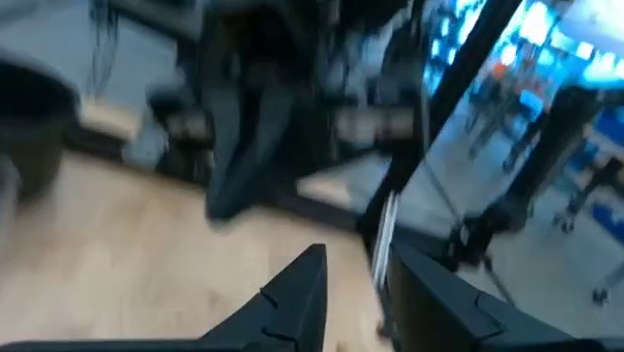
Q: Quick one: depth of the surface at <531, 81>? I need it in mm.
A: About 4292 mm.
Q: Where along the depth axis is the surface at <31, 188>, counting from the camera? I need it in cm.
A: About 45.3 cm.
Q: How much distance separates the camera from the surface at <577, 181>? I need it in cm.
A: About 374.3 cm.
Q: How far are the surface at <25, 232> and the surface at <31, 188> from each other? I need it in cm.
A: About 5.1 cm.
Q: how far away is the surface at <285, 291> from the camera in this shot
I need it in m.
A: About 0.074 m.
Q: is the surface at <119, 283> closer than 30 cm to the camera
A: No.
